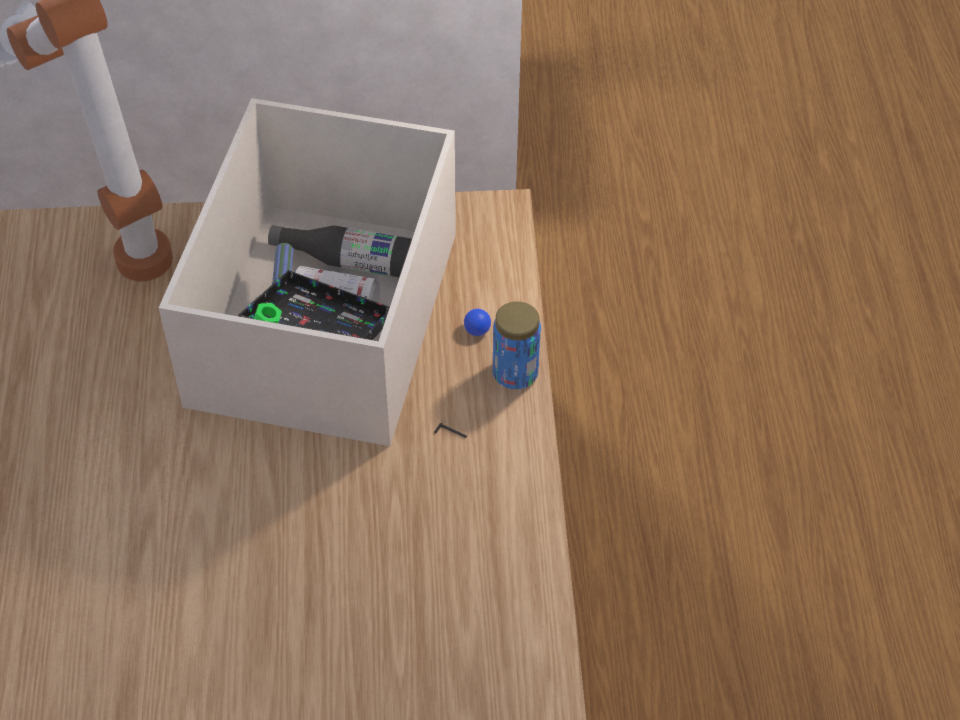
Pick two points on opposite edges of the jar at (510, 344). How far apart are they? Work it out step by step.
Physical size: about 6.3 cm
Edge pixels: (493, 344), (539, 345)
Size in pixels = sqrt((539 - 493)^2 + (345 - 344)^2) = 46 px
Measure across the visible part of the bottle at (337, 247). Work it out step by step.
Physical size: about 5.9 cm
Edge pixels: (335, 266), (341, 227)
Size in pixels = sqrt((341 - 335)^2 + (266 - 227)^2) = 39 px
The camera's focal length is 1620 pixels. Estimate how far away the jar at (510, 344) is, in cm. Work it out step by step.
Depth = focal length * physical size / size in pixels = 1620 * 6.3 / 46 = 221.9 cm
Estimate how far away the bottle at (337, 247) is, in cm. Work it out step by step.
Depth = focal length * physical size / size in pixels = 1620 * 5.9 / 39 = 245.1 cm
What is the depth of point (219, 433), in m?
2.240
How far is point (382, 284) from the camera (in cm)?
240.2
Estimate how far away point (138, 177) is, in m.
2.289
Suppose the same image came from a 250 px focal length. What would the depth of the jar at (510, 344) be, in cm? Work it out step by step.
Depth = focal length * physical size / size in pixels = 250 * 6.3 / 46 = 34.2 cm
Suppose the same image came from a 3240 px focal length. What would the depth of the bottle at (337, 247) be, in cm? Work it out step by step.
Depth = focal length * physical size / size in pixels = 3240 * 5.9 / 39 = 490.2 cm
